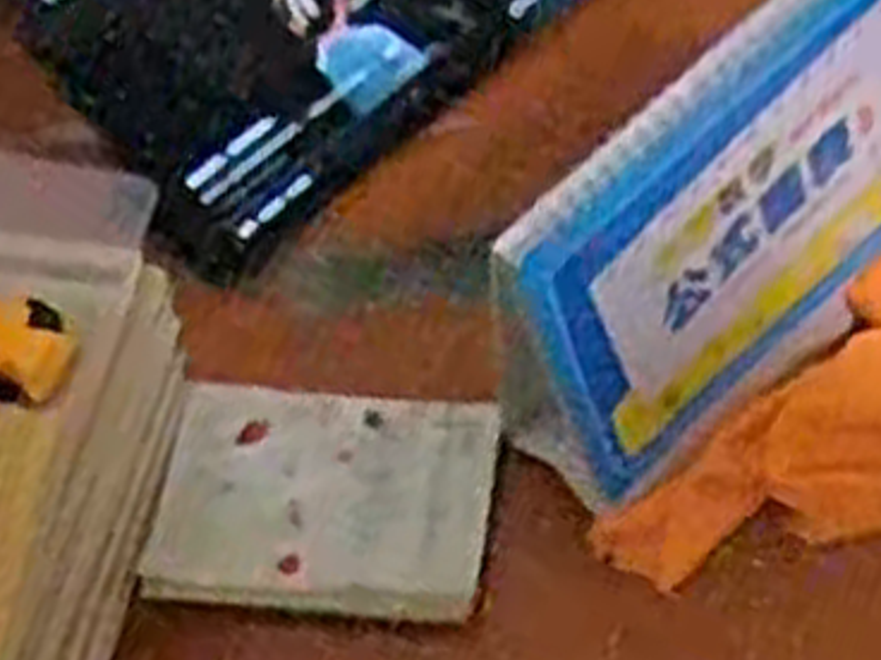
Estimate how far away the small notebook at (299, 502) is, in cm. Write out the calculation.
Edges: (160, 491), (491, 518)
Actual size ≈ 12.8 cm
Size in pixels = √((491 - 160)² + (518 - 491)²) = 332 px
Focal length ≈ 1830 px
Distance from the camera = focal length × actual size / size in pixels = 1830 × 12.8 / 332 = 70.6 cm
